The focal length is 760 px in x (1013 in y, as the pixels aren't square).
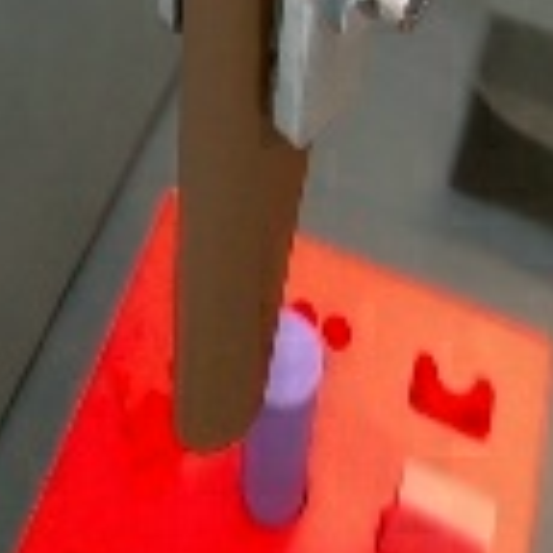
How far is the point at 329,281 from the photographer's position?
1.443ft

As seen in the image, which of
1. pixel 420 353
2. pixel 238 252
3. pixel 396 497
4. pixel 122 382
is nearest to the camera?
pixel 238 252

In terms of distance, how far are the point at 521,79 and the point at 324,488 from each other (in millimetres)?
298

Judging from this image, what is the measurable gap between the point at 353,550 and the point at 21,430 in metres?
0.203

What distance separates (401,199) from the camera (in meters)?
0.529

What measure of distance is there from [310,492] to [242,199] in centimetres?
24.5

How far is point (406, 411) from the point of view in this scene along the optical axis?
0.409 meters

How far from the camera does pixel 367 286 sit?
440 millimetres

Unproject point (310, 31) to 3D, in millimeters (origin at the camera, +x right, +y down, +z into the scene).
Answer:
(5, -29, 117)

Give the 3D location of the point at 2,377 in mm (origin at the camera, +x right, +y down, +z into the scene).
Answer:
(-165, 46, 445)

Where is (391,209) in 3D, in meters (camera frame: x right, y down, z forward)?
(0.078, -0.035, 0.526)

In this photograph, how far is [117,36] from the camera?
0.523m

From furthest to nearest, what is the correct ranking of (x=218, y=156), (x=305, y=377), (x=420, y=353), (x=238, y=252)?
(x=420, y=353), (x=305, y=377), (x=238, y=252), (x=218, y=156)

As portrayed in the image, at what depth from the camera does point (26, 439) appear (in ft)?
1.458

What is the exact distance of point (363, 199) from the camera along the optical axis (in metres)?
0.528

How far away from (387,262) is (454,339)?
90 mm

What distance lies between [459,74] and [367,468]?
0.281m

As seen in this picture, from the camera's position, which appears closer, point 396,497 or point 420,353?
point 396,497

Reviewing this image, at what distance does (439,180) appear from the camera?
538 mm

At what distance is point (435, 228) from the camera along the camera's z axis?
0.521 meters

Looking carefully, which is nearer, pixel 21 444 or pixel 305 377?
pixel 305 377

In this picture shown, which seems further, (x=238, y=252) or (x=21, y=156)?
(x=21, y=156)

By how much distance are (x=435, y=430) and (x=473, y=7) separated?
1.031ft
